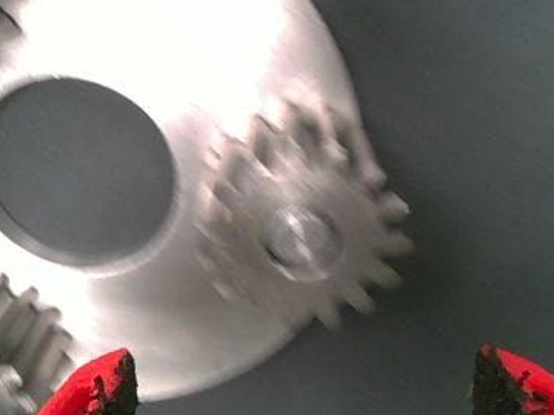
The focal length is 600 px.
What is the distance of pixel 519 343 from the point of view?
167 millimetres

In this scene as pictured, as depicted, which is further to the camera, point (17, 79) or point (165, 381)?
point (165, 381)

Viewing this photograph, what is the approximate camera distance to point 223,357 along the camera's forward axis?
0.534ft

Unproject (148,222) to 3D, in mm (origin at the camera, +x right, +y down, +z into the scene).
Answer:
(-33, 4, 151)

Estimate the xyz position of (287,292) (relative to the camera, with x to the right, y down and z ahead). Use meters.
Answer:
(0.002, 0.018, 0.124)

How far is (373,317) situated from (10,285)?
0.10 meters

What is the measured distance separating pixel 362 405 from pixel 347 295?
0.222 feet

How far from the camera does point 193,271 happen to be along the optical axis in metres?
0.15

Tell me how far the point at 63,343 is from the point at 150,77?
0.07 m

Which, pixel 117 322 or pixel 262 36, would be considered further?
pixel 117 322

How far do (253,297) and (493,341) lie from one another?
79 mm

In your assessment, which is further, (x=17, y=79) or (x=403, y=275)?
(x=403, y=275)

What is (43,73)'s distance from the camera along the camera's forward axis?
130mm

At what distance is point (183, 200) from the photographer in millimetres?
144

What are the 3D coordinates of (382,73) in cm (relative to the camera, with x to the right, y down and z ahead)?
(2.4, -3.0, 13.6)

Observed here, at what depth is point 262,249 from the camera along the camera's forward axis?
121 mm

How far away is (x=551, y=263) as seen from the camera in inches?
6.18

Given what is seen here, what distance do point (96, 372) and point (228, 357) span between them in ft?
0.28

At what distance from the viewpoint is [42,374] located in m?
0.14

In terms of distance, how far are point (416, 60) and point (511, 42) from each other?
2.1 cm

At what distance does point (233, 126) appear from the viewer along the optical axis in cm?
13.5
